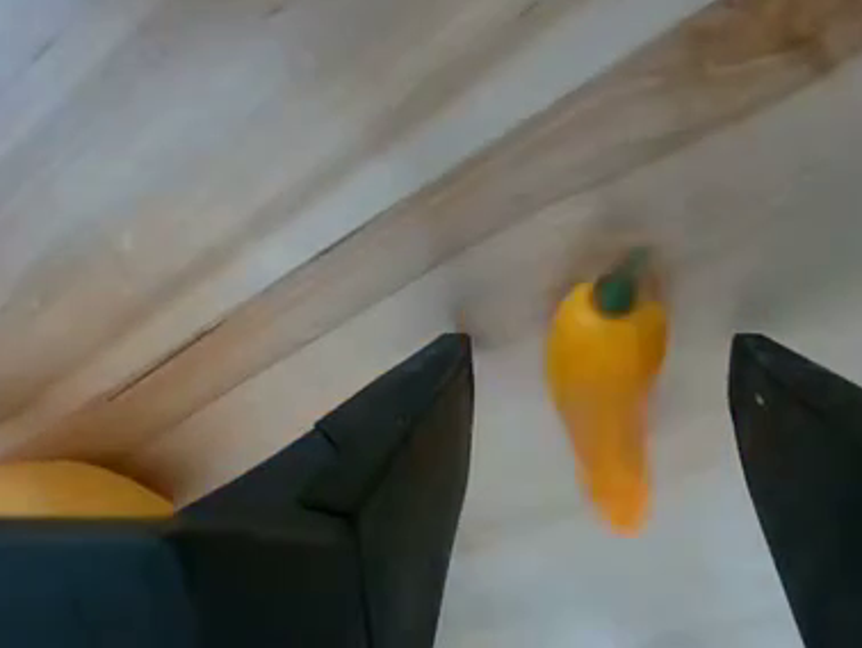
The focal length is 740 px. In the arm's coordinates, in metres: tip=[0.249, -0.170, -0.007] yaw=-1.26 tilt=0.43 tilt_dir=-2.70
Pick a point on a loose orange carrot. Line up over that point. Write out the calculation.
Loose orange carrot: at (605, 389)
Spot straight below the gripper: (610, 367)
Error right in the picture: about -0.001 m
Error up in the picture: about -0.004 m
Picture right, in the arm's axes = (cos(yaw), sin(yaw)) = (cos(-1.26), sin(-1.26)) = (0.306, -0.952)
Picture up, in the arm's axes = (-sin(yaw), cos(yaw)) = (0.952, 0.306)
Move = error right * picture right + error up * picture up = -0.001 * (0.306, -0.952) + (-0.004) * (0.952, 0.306) = (-0.004, 0.000) m
New position = tip + move = (0.249, -0.170) + (-0.004, 0.000) = (0.245, -0.170) m
Length of the move = sqrt((-0.004)^2 + 0.000^2) = 0.004 m
Lined up before the move (within 0.02 m)? 0.004 < 0.02, so yes
